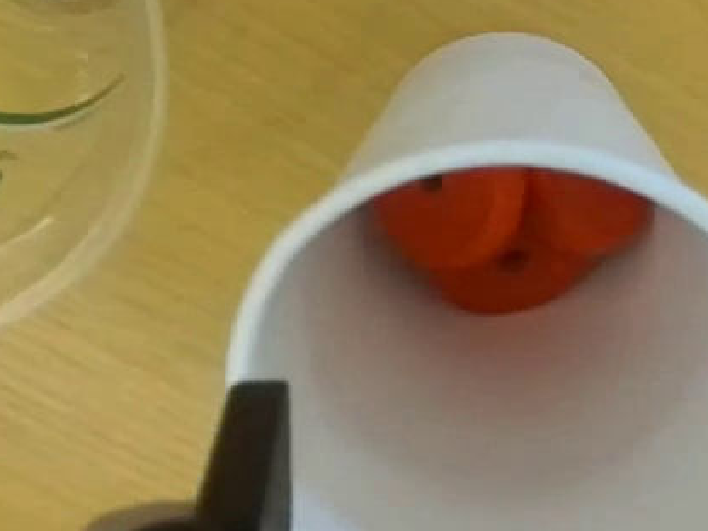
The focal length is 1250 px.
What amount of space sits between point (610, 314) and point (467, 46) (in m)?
0.066

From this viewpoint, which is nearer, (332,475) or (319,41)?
(332,475)

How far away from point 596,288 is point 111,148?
0.129m

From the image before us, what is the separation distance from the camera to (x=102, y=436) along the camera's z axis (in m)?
0.335

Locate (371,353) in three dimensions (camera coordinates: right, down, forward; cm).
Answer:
(0.4, 1.8, 25.6)

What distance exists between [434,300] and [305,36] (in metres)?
0.069

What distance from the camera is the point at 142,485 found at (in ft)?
1.123

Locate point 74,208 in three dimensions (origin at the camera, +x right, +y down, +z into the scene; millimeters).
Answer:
(-43, -9, 195)

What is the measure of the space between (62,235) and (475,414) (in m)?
0.102

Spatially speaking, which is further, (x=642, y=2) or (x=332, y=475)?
(x=642, y=2)

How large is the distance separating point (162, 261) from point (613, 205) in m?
0.110

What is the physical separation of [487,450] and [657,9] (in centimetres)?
10.3

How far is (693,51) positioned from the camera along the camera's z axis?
0.273m

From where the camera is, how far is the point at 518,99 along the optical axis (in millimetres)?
202

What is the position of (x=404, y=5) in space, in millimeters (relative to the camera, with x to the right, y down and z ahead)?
(11, -57, 274)

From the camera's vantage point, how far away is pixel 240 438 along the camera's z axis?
0.138 m

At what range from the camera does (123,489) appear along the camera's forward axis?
0.343 m

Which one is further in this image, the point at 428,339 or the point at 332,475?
the point at 428,339

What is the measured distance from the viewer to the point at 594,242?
0.935 feet

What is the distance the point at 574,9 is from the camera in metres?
0.271

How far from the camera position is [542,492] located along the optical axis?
23.3cm
